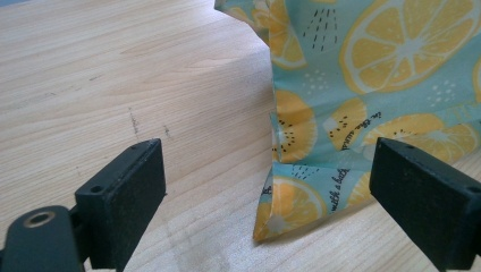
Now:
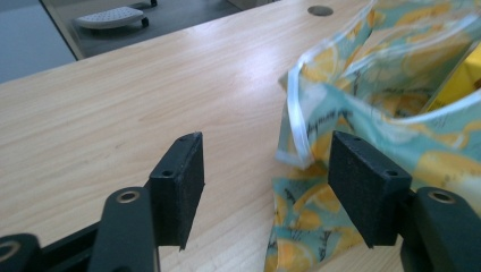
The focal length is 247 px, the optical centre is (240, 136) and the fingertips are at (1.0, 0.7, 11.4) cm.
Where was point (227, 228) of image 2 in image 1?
[216, 172]
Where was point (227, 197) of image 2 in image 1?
[218, 137]
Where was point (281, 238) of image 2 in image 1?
[279, 177]
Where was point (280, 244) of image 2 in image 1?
[277, 185]
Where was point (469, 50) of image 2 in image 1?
out of view
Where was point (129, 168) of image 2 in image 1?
[103, 102]
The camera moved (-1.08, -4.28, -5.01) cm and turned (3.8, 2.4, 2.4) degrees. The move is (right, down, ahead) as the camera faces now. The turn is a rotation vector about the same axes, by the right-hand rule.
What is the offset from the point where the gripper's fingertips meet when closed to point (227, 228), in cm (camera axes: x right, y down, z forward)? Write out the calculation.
Same point in image 1: (216, 172)
Lens distortion: small
Corrected for the turn = (216, 172) rotated by (-3.8, -2.4, -2.4) degrees = (207, 190)
Disparity in y = 190 - 228 = -38 px
Pixels from centre = 190 - 136 = 54 px
Depth = (focal length · move down - pixels from centre · move ahead) / disparity = (247 · (-4.28) - 54 · (-5.01)) / (-38) = (-1057.16 - (-270.54)) / (-38) = -786.62 / (-38) = 20.7 cm
Right of the camera = (x - centre x) · depth / focal length = (227 - 240) · 20.7 / 247 = -1.1 cm
Down from the camera = (y - centre y) · depth / focal length = (228 - 136) · 20.7 / 247 = 7.7 cm
Offset = (right, down, depth) - fingertips = (-1.1, 7.7, 20.7) - (1.0, 0.7, 11.4) = (-2.1, 7.0, 9.3) cm
Between the fingers? no
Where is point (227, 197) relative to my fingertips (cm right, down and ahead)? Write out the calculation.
Same point in image 1: (218, 137)
Lens distortion: small
Corrected for the turn = (218, 137) rotated by (-3.8, -2.4, -2.4) degrees = (208, 155)
Disparity in y = 155 - 197 = -42 px
Pixels from centre = 155 - 136 = 19 px
Depth = (focal length · move down - pixels from centre · move ahead) / disparity = (247 · (-4.28) - 19 · (-5.01)) / (-42) = (-1057.16 - (-95.19)) / (-42) = -961.97 / (-42) = 22.9 cm
Right of the camera = (x - centre x) · depth / focal length = (227 - 240) · 22.9 / 247 = -1.2 cm
Down from the camera = (y - centre y) · depth / focal length = (197 - 136) · 22.9 / 247 = 5.7 cm
Offset = (right, down, depth) - fingertips = (-1.2, 5.7, 22.9) - (1.0, 0.7, 11.4) = (-2.2, 5.0, 11.5) cm
Between the fingers? no
